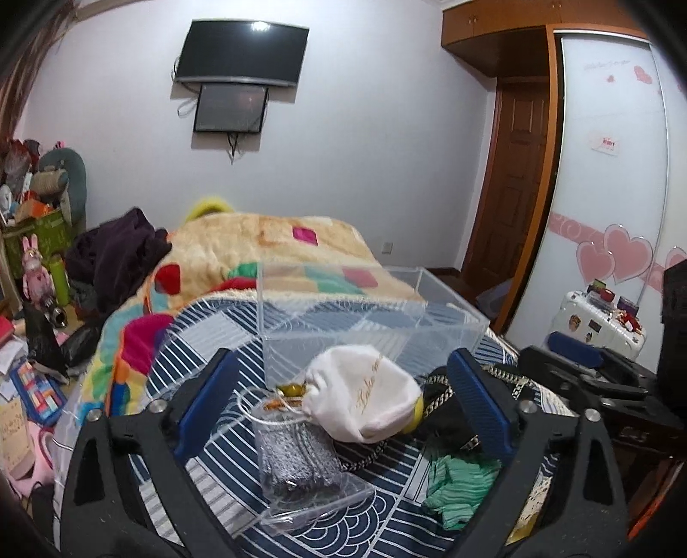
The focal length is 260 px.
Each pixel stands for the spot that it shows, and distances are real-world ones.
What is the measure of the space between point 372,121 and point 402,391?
1744 mm

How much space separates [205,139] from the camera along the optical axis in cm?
118.0

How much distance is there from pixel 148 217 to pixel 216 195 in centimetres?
45.1

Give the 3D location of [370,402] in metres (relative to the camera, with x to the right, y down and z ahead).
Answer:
(0.018, 0.086, 0.167)

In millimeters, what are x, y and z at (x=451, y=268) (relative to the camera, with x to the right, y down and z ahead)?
(1040, -93, 2399)

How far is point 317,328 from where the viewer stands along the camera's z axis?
0.340 metres

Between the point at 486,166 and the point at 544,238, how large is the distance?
1.222 meters

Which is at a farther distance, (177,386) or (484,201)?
(484,201)

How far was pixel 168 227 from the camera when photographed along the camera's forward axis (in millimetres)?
1298

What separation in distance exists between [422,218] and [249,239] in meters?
1.601

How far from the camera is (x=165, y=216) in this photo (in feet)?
4.140

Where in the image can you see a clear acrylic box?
[364, 318]

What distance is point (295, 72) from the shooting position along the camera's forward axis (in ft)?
3.751

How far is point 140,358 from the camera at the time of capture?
0.363 metres

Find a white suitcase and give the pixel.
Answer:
[601,318]

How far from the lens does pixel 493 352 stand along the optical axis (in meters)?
0.330

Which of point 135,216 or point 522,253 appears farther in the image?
point 522,253

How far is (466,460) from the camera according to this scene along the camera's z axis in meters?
0.149

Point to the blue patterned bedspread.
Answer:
(378, 514)

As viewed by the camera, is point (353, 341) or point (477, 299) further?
point (477, 299)

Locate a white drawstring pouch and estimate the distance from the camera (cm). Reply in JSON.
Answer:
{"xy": [364, 396], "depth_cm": 17.4}
